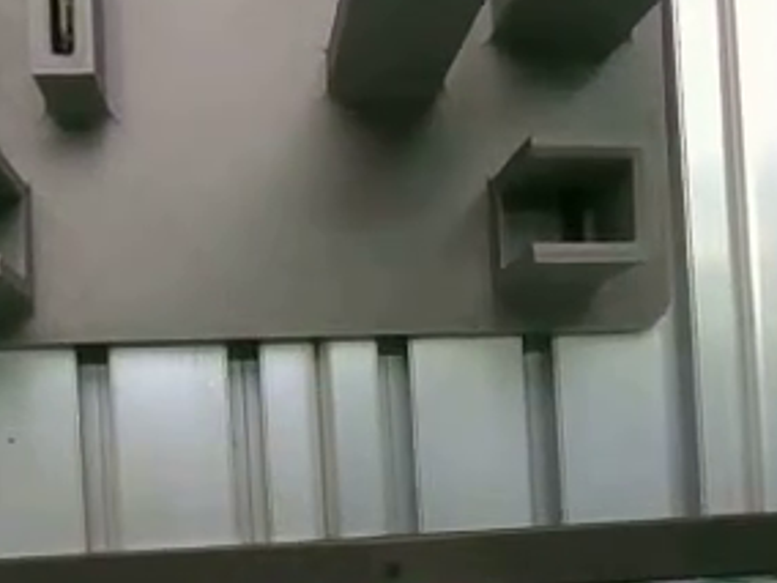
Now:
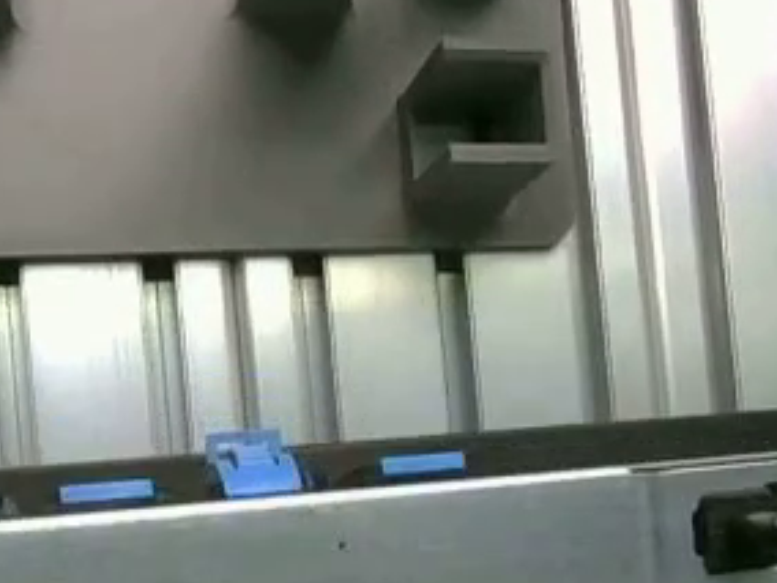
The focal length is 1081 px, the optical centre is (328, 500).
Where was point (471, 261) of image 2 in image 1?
[560, 342]
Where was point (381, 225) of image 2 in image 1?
[467, 310]
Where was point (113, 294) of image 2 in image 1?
[198, 373]
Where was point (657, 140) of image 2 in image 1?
[763, 214]
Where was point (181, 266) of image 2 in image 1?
[266, 348]
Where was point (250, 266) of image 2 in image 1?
[334, 348]
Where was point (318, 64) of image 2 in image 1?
[409, 142]
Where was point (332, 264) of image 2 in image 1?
[417, 346]
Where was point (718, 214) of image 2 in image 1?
out of view
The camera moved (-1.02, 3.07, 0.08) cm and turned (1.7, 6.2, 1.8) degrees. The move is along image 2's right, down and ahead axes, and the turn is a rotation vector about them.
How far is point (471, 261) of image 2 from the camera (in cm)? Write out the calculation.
Match in image 1: (560, 342)
Lens distortion: small
With the camera's turn undone = (560, 342) rotated by (-1.7, -6.2, -1.8) degrees = (435, 372)
Shift in y = 372 - 261 = 111 px
Pixels from centre = 372 - 500 = -128 px
Depth = (focal length * move down - pixels from centre * move ahead) / shift = (1081 * 3.07 - (-128) * 0.08) / 111 = (3318.67 - (-10.24)) / 111 = 3328.91 / 111 = 30.0 cm
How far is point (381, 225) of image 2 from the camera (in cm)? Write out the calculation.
Match in image 1: (467, 310)
Lens distortion: small
With the camera's turn undone = (467, 310) rotated by (-1.7, -6.2, -1.8) degrees = (343, 342)
Shift in y = 342 - 225 = 117 px
Pixels from centre = 342 - 500 = -158 px
Depth = (focal length * move down - pixels from centre * move ahead) / shift = (1081 * 3.07 - (-158) * 0.08) / 117 = (3318.67 - (-12.64)) / 117 = 3331.31 / 117 = 28.5 cm
